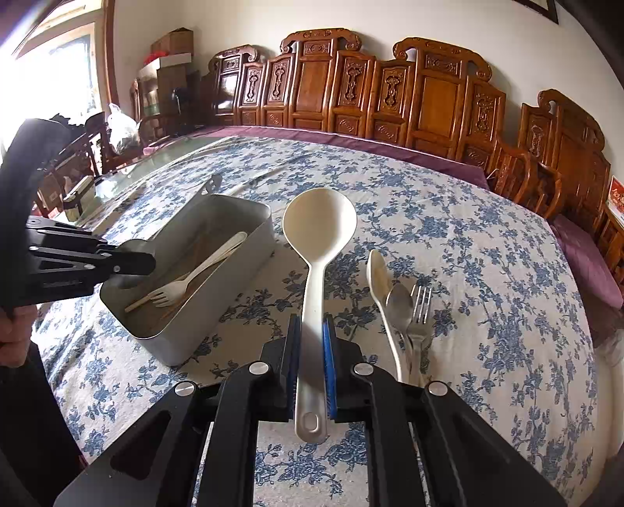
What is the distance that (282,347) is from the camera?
0.306 feet

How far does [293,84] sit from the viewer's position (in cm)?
114.3

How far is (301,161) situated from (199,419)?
1.794ft

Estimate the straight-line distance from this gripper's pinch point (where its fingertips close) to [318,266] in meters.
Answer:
0.043

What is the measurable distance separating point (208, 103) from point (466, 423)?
211.2 cm

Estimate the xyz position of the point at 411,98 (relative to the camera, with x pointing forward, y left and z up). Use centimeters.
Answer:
(90.7, -50.0, 81.4)

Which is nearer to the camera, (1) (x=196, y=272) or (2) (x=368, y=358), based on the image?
(2) (x=368, y=358)

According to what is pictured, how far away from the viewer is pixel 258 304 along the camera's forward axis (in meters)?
0.240

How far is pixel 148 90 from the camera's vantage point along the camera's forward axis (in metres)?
1.195

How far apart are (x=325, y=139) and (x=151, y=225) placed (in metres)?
0.936

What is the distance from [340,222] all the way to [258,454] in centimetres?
18.8

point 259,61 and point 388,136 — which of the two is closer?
point 388,136

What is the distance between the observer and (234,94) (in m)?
1.340

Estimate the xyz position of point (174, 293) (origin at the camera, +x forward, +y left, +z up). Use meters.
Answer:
(0.238, 0.153, -0.033)

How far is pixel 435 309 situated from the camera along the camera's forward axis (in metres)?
0.233

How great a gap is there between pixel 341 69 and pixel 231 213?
122.2cm

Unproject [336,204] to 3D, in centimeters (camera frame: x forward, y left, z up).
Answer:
(17.8, -2.0, 4.5)

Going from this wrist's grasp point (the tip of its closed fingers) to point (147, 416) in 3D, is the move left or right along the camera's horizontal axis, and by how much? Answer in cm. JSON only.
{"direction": "left", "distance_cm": 5.0}

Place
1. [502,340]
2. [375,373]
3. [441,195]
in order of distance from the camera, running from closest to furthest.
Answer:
[375,373]
[502,340]
[441,195]

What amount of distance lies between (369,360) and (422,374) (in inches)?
2.04

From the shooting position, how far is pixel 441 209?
15.19 inches

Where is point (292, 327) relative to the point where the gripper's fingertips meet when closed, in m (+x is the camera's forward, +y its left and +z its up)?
(-0.023, 0.009, 0.007)

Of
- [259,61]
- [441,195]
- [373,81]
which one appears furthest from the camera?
[259,61]

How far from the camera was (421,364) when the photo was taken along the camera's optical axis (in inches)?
7.45

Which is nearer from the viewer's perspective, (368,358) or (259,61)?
(368,358)

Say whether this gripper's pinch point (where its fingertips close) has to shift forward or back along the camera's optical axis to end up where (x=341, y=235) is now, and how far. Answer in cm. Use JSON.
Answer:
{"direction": "forward", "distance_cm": 4.0}

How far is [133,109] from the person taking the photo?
4.088 feet
